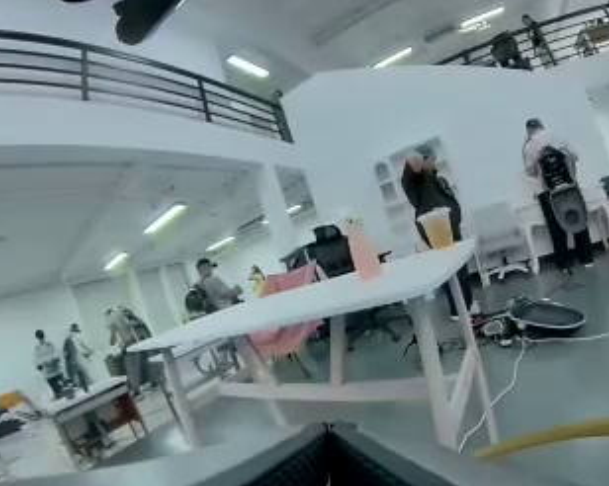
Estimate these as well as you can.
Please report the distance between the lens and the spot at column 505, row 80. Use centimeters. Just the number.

301

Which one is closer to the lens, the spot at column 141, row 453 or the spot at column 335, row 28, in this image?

spot at column 141, row 453

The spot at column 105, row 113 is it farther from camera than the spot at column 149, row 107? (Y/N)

N.

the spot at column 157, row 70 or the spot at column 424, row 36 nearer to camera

spot at column 157, row 70

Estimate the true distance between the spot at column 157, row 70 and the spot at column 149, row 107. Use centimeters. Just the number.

57

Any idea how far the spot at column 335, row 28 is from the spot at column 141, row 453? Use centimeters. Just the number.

801

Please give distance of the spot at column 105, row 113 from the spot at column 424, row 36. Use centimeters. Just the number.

783

